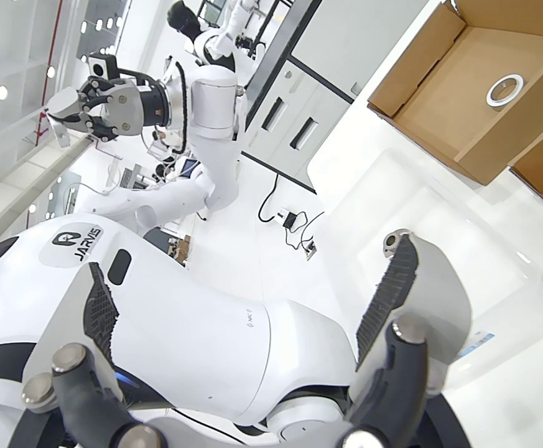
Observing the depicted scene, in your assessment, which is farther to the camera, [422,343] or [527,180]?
[527,180]

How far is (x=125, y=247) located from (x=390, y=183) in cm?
44.4

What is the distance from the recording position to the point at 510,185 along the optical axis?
380 mm

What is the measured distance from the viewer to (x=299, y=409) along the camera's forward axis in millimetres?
475

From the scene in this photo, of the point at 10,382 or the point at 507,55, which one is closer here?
the point at 10,382

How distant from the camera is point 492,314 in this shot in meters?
0.33

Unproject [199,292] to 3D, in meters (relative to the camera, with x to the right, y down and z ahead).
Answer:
(-0.123, 0.111, 0.474)

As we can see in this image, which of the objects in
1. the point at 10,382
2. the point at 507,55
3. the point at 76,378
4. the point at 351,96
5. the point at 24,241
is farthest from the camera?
the point at 351,96

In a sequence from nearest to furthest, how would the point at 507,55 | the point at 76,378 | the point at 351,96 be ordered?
the point at 76,378 < the point at 507,55 < the point at 351,96

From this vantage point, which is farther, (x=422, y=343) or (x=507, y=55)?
(x=507, y=55)

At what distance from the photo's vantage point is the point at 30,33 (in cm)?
456.4

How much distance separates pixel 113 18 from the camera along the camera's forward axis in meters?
5.52

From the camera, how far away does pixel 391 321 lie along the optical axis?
0.249ft

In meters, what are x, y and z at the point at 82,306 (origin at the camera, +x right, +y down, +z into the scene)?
(-0.060, 0.026, 0.088)

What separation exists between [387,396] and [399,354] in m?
0.01

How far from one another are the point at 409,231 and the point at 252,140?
2.482 feet

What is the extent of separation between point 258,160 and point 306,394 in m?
0.85

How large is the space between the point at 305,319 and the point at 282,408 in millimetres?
154

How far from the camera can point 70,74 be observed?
578.8 centimetres

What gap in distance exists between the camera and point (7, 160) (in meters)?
5.14

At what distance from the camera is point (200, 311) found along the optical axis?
0.45 m

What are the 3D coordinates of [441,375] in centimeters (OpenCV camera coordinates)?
(4.4, 3.9, 7.5)

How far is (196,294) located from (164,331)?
3.26 inches
